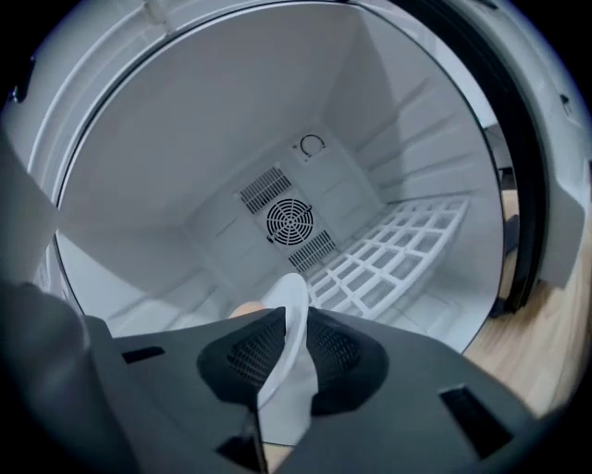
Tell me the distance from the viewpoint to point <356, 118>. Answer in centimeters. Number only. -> 16.2
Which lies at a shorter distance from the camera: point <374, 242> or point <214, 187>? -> point <374, 242>
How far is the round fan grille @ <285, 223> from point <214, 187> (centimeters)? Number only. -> 14.3
